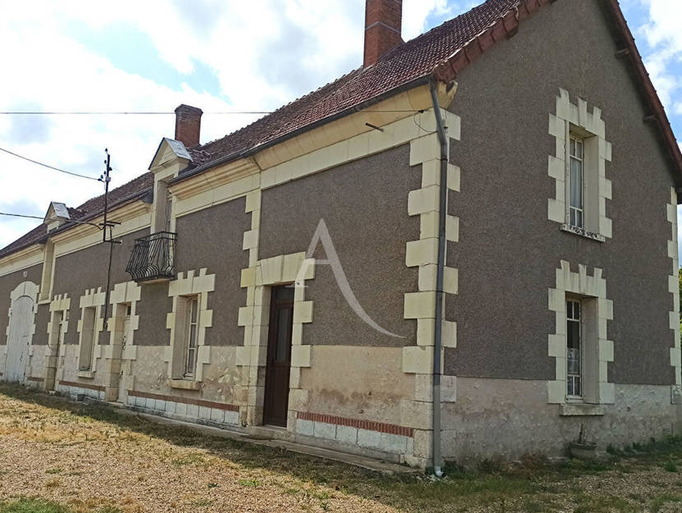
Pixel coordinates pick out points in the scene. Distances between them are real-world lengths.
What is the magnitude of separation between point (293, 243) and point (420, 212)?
2.66 meters

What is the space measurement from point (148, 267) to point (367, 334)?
6850mm

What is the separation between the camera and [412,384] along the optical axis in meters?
7.07

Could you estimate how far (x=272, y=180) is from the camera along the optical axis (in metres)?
10.2

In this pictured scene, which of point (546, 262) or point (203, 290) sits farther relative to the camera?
point (203, 290)

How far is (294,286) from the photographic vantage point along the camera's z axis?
9371mm

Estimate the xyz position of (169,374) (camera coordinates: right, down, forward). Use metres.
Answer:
(-3.32, 2.28, 12.14)

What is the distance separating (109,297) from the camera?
1557 cm

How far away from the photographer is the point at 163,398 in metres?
12.3

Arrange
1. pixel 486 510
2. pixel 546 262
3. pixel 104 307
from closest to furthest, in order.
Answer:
pixel 486 510 < pixel 546 262 < pixel 104 307

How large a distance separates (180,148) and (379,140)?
6.36 meters

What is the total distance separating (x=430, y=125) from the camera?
7.50 metres

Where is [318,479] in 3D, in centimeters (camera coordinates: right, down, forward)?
(-23, 229, 640)

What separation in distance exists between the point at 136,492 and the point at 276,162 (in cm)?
571

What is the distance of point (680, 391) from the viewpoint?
1073 centimetres

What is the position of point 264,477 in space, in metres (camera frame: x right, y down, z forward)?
(-0.80, 2.30, 6.50)

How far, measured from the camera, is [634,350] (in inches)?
388

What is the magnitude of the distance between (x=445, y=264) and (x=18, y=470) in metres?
5.12

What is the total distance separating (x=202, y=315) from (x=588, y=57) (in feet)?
25.5

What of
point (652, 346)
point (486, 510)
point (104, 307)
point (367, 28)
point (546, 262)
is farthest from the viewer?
point (104, 307)

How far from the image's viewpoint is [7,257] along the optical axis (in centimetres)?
2327

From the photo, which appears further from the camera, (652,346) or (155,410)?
(155,410)

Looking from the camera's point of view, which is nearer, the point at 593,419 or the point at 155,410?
the point at 593,419
